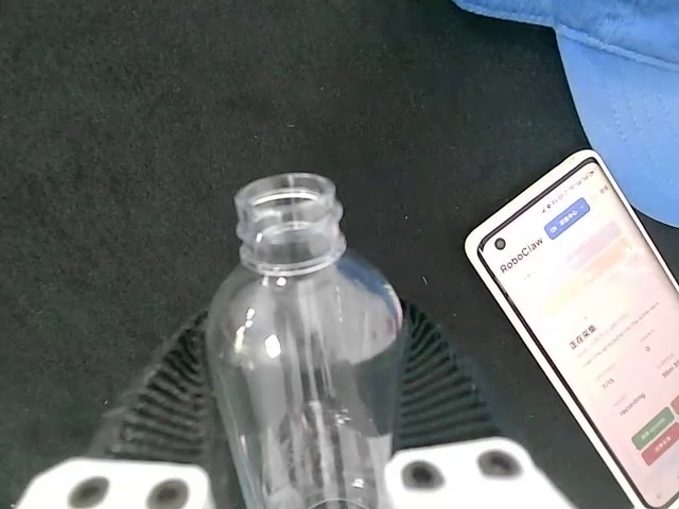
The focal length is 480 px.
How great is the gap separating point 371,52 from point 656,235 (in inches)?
5.90

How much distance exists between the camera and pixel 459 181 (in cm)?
20.1

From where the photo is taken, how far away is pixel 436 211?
20.0 cm

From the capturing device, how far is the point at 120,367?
0.601 ft

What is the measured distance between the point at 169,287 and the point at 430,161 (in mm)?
116

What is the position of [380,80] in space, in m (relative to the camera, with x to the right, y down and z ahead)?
(0.020, -0.069, 0.194)

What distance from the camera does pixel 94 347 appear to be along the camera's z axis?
182 millimetres

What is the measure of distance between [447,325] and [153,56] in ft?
0.515

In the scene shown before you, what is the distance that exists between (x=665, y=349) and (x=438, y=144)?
139mm

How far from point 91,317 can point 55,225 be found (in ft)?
0.120

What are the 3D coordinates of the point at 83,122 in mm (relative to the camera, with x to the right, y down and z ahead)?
(-92, -47, 179)

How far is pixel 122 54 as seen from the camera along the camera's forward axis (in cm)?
18.0

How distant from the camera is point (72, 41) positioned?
178mm

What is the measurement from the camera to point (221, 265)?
0.187m

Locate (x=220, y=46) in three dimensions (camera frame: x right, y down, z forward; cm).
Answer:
(-4.3, -7.8, 18.5)

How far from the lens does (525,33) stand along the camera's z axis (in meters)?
0.203

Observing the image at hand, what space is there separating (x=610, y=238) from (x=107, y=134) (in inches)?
8.29

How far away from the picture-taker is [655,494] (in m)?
0.218
